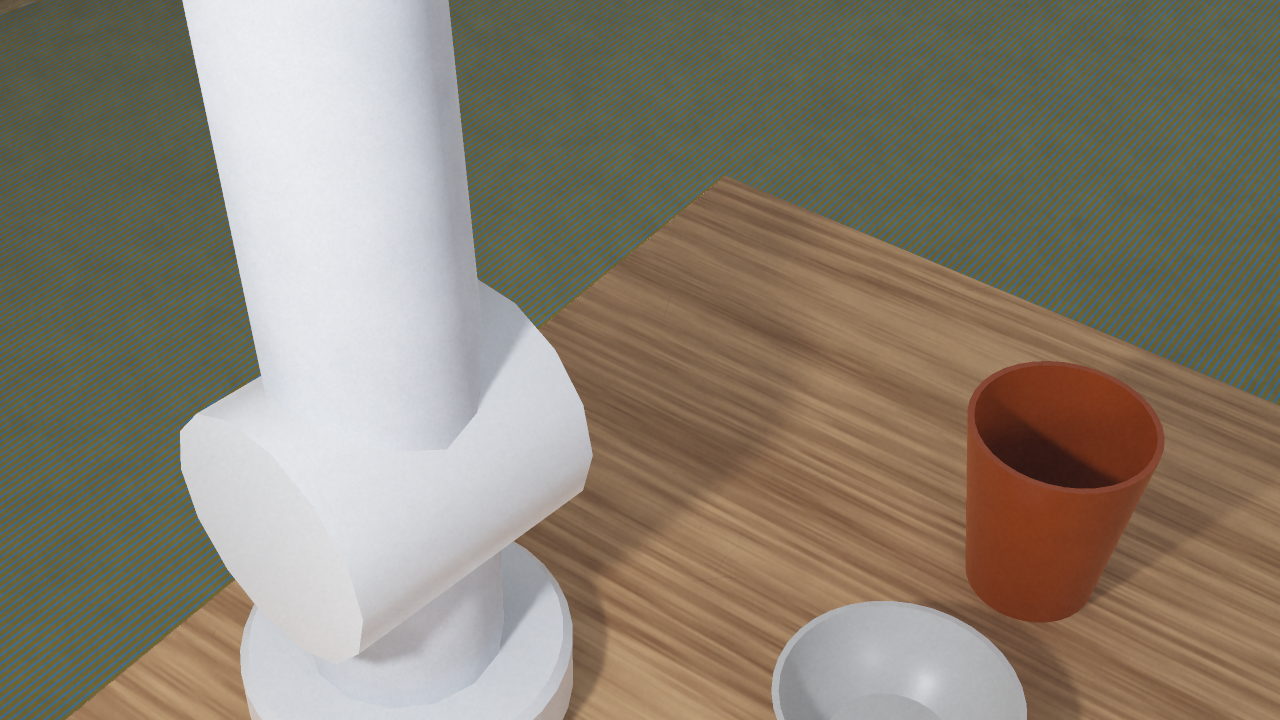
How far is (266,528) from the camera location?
2.058 ft

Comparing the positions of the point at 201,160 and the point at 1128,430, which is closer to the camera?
the point at 1128,430

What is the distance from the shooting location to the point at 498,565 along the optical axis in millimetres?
703

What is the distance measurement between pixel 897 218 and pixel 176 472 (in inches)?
43.61

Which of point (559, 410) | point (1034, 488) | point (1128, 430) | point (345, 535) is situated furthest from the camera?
point (1128, 430)

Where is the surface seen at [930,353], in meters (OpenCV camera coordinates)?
(0.157, -0.004, 0.928)

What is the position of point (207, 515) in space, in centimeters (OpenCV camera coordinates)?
(-16.8, 6.0, 66.4)

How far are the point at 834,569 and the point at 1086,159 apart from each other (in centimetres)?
201.1

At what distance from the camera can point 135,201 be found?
255.2 centimetres

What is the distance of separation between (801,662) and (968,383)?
0.779 ft

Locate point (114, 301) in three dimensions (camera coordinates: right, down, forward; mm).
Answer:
(-728, -81, 2373)

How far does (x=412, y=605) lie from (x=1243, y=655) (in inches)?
15.18

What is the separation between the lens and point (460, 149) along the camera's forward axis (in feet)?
1.889

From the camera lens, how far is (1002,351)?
0.930 meters

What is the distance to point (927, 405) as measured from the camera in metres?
0.896

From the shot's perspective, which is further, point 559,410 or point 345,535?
point 559,410

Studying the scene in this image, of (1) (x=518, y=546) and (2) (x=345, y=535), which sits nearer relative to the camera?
(2) (x=345, y=535)

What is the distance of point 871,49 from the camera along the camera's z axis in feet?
9.587

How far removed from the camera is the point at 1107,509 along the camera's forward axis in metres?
0.724

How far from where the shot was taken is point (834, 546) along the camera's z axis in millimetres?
819

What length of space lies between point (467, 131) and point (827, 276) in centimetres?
180.1

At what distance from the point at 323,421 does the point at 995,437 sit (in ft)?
1.090

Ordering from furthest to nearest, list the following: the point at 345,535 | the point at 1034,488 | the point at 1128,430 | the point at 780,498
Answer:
the point at 780,498 > the point at 1128,430 > the point at 1034,488 > the point at 345,535
